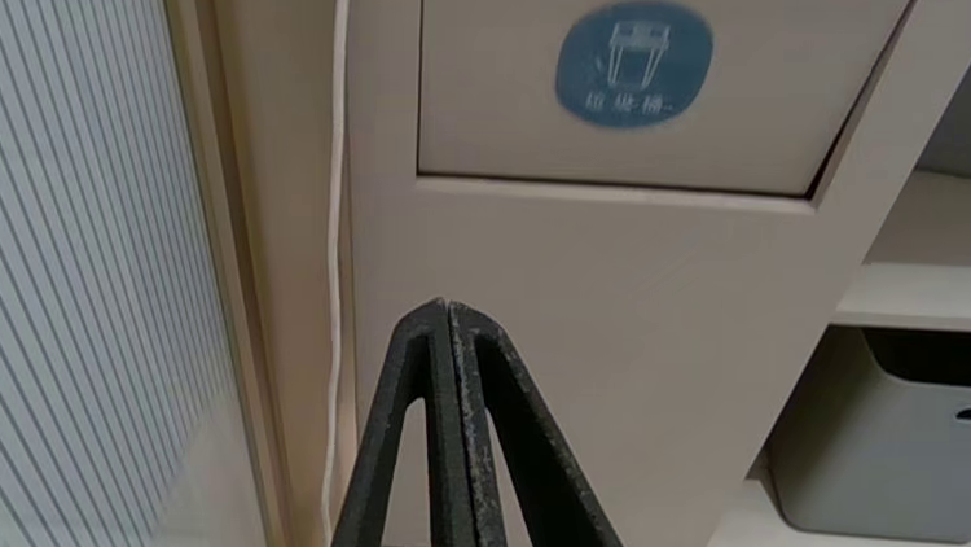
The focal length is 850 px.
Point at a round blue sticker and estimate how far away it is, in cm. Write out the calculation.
Location: (636, 55)
Edges: (557, 64), (708, 64)
Apparent size = 708 − 557 = 151 px
True size ≈ 10.1 cm
Distance from the camera = focal length × true size / apparent size = 850 × 10.1 / 151 = 56.9 cm
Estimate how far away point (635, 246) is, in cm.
68.0
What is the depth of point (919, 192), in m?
0.843
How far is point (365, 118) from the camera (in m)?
0.609
